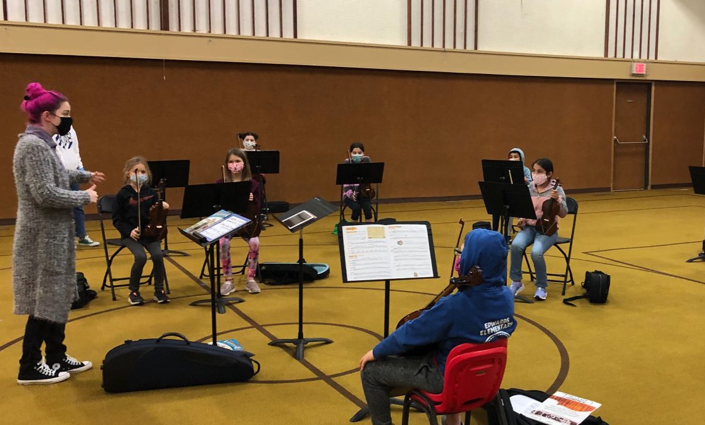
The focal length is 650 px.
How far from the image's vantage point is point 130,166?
6406 millimetres

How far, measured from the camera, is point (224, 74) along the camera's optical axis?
1231cm

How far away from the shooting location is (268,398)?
4.16m

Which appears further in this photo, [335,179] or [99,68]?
[335,179]

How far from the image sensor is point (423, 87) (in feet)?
46.0

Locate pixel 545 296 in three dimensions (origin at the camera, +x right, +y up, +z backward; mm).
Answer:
(1935, -845, -6523)

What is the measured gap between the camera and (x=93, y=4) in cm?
1127

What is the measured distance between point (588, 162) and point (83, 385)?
14.2 m

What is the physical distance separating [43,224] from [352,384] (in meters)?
2.24

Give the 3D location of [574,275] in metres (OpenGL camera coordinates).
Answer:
(2.56, -0.72, -7.50)

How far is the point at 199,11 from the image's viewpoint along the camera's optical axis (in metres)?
12.1

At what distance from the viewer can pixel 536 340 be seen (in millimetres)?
5254

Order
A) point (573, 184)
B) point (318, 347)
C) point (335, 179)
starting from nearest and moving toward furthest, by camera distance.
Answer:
point (318, 347) → point (335, 179) → point (573, 184)

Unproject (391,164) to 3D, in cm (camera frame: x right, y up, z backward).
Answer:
(83, 103, -1394)

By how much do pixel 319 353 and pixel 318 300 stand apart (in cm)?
155

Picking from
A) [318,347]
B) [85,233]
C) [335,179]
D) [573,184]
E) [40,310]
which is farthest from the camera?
[573,184]

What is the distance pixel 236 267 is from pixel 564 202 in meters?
3.86

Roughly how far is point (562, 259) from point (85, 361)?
5.89 meters

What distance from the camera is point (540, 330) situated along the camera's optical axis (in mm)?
5532

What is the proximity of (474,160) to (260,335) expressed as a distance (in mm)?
10233

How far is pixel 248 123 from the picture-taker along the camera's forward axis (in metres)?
12.6

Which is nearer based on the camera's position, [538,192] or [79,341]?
[79,341]

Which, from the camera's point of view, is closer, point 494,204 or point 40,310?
point 40,310
